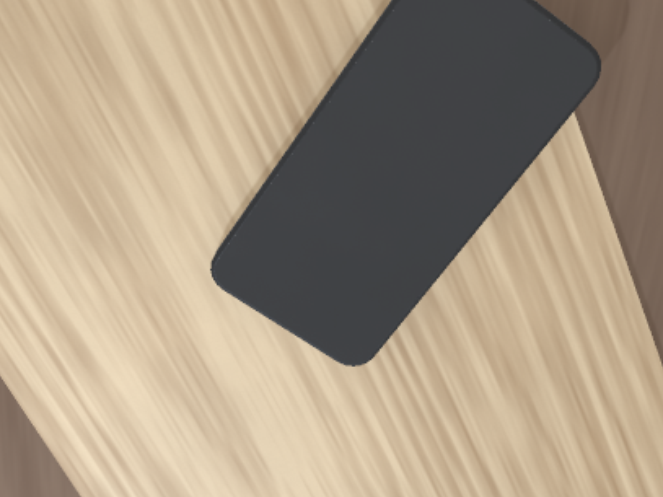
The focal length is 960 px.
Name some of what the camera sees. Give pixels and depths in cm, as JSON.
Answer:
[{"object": "phone", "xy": [406, 155], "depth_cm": 34.4}]

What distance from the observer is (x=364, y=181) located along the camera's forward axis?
34.9 cm

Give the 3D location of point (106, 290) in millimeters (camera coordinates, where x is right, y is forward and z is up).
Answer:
(-88, 382, -17)

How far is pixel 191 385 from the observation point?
39.6cm

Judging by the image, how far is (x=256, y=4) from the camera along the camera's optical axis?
1.101 ft

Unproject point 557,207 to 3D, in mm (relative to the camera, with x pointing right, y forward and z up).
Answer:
(85, 356, 15)

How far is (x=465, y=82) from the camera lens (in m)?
0.33

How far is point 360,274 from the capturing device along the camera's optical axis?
0.36m

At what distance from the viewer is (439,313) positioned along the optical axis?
1.234 feet

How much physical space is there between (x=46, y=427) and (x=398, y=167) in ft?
0.62

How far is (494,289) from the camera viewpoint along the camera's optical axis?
1.216 ft

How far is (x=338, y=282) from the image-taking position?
365 millimetres
